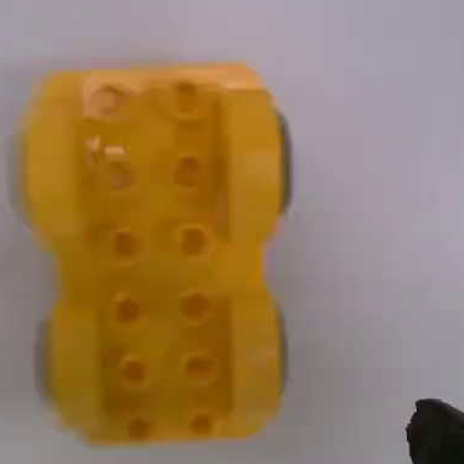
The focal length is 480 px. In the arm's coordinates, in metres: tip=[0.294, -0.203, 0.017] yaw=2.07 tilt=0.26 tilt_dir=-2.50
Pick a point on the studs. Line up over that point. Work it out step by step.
Studs: at (193, 306)
Spot straight below the gripper: (185, 373)
Gap right in the picture: about 0.002 m
Gap up in the picture: about 0.017 m
Picture right, in the arm's axes = (cos(yaw), sin(yaw)) = (cos(2.07), sin(2.07)) = (-0.479, 0.878)
Picture up, in the arm's axes = (-sin(yaw), cos(yaw)) = (-0.878, -0.479)
Move = gap right * picture right + gap up * picture up = 0.002 * (-0.479, 0.878) + 0.017 * (-0.878, -0.479) = (-0.016, -0.006) m
Target = tip + move = (0.294, -0.203) + (-0.016, -0.006) = (0.278, -0.209) m
Length of the move = sqrt((-0.016)^2 + (-0.006)^2) = 0.017 m
Lined up already (within 0.02 m)? 0.017 < 0.02, so yes
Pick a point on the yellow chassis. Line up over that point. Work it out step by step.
Yellow chassis: at (158, 265)
Spot straight below the gripper: (185, 373)
Gap right in the picture: about -0.006 m
Gap up in the picture: about 0.028 m
Picture right, in the arm's axes = (cos(yaw), sin(yaw)) = (cos(2.07), sin(2.07)) = (-0.479, 0.878)
Picture up, in the arm's axes = (-sin(yaw), cos(yaw)) = (-0.878, -0.479)
Move = gap right * picture right + gap up * picture up = -0.006 * (-0.479, 0.878) + 0.028 * (-0.878, -0.479) = (-0.022, -0.019) m
Target = tip + move = (0.294, -0.203) + (-0.022, -0.019) = (0.272, -0.222) m
Length of the move = sqrt((-0.022)^2 + (-0.019)^2) = 0.029 m
Lined up already (within 0.02 m)? 0.029 >= 0.02, so no
